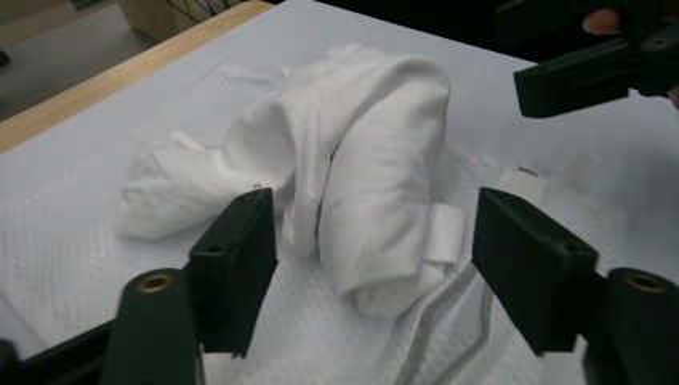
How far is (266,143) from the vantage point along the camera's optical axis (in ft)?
0.67

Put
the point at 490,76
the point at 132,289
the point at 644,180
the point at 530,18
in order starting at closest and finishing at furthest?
the point at 132,289, the point at 530,18, the point at 644,180, the point at 490,76

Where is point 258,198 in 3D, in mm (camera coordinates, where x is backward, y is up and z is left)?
(-94, -1, 22)

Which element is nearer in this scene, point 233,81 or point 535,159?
point 535,159

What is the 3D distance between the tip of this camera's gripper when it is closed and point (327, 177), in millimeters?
80

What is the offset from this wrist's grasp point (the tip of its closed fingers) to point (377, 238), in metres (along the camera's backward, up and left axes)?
(-0.059, -0.015, -0.009)

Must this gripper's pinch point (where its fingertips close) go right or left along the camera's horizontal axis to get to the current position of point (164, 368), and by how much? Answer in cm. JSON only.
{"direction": "left", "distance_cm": 3.4}

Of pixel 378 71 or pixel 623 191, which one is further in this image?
pixel 623 191

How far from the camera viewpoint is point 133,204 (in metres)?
0.22

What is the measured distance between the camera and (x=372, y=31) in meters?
0.41

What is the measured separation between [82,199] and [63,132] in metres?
0.10

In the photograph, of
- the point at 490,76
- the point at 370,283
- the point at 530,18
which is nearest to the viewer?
the point at 370,283

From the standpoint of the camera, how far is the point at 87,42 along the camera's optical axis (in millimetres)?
1550

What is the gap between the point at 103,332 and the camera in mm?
60

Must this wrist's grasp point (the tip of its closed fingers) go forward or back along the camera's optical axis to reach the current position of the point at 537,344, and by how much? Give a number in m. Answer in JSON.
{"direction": "back", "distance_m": 0.039}

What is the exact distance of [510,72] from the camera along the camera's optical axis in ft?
1.15

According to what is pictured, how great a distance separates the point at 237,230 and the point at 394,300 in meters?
0.14

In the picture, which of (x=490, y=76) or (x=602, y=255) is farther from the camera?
(x=490, y=76)

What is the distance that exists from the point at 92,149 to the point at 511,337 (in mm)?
352

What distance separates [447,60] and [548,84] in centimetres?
25.1

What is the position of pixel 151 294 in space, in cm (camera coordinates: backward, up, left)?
(-6.4, -1.9, 3.5)

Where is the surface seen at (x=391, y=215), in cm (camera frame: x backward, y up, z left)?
(-17.6, -1.2, -2.6)

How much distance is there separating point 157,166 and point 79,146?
0.15 metres

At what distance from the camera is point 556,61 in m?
0.14

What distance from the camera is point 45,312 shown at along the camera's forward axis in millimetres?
212

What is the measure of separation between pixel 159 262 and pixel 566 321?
23.1 cm

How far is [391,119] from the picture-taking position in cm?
18.3
